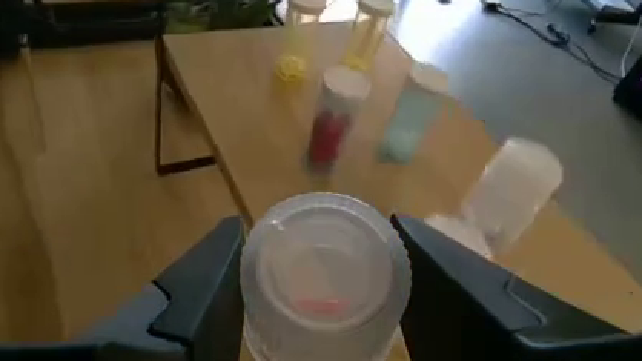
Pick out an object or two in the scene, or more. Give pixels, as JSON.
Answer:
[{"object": "pale clear bottle", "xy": [324, 277]}]

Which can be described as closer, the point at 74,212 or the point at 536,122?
the point at 74,212

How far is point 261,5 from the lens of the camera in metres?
0.52

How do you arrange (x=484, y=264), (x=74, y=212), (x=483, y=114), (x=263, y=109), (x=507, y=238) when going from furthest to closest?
(x=483, y=114), (x=74, y=212), (x=263, y=109), (x=507, y=238), (x=484, y=264)

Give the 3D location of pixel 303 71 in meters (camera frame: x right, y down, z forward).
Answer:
(-0.013, -0.080, 0.364)

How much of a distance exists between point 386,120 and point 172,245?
0.666ft

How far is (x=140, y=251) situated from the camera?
1.308 feet

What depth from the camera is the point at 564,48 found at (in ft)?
9.35

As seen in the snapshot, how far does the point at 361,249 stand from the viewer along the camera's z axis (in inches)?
3.62

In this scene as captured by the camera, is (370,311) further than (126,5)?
No

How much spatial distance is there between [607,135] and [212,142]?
241.9cm

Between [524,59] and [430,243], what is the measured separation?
2.84 m

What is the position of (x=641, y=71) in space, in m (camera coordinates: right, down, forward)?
(1.512, -0.521, 2.467)

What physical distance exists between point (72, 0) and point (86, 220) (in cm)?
32.9

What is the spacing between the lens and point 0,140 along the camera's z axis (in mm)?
436

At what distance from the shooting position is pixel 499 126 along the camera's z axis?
7.109 feet

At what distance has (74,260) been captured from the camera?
0.38 m

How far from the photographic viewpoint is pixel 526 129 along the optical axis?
219.3 cm
